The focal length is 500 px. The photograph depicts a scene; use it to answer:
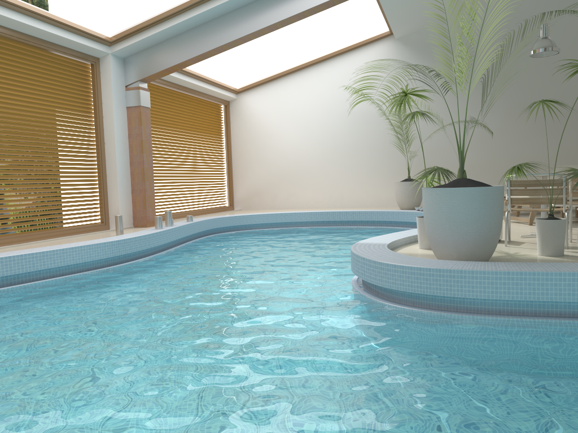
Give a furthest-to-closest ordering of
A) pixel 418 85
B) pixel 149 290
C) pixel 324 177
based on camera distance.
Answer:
1. pixel 324 177
2. pixel 418 85
3. pixel 149 290

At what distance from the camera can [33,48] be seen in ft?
25.1

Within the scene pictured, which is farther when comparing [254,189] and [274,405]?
[254,189]

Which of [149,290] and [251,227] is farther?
[251,227]

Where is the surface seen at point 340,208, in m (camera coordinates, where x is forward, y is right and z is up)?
(13.05, 1.33, 0.21)

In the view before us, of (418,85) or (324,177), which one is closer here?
(418,85)

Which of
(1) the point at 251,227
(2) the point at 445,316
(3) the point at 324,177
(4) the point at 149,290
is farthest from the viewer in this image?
(3) the point at 324,177

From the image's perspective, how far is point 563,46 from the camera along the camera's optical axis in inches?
440

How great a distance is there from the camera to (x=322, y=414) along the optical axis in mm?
2139

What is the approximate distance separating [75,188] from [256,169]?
19.6ft

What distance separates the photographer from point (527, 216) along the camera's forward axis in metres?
8.51

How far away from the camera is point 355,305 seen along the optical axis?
396cm

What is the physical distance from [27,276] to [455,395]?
4.82m

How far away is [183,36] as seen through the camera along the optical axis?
8597mm

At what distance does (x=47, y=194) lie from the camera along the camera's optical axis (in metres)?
7.88

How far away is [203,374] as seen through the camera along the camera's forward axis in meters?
2.65

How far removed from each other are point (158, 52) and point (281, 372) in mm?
7503

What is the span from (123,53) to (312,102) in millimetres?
5531

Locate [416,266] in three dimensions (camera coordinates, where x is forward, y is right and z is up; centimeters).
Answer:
(372, 95, -38)

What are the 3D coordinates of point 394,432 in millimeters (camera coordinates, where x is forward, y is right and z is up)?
(1965, 413, -850)

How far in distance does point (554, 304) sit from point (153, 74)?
7531 millimetres

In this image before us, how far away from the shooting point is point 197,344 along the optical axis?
315 centimetres

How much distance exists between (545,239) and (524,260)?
333 mm
